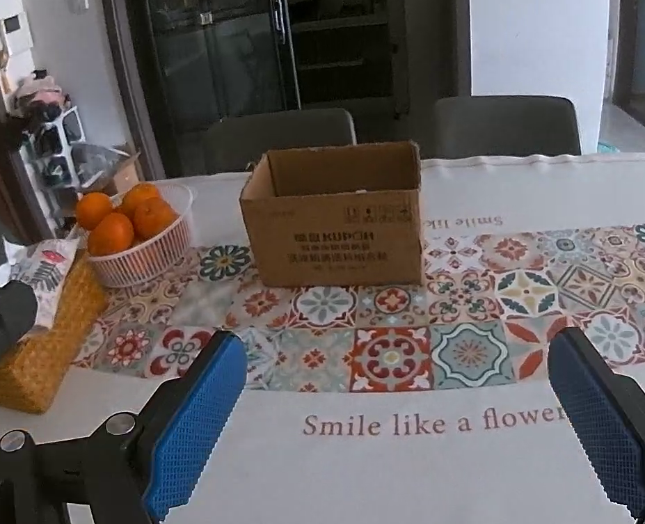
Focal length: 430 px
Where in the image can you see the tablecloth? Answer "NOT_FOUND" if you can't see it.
(459, 489)

